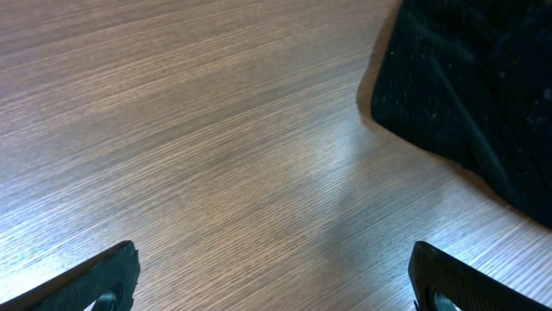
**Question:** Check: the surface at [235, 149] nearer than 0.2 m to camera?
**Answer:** Nope

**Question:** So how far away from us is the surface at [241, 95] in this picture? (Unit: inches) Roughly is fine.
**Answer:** 12

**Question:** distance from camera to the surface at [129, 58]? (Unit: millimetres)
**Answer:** 283

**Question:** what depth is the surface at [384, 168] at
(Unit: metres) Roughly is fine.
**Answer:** 0.33

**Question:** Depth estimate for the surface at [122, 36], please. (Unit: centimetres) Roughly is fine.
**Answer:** 29

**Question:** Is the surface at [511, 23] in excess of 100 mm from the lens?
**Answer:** Yep

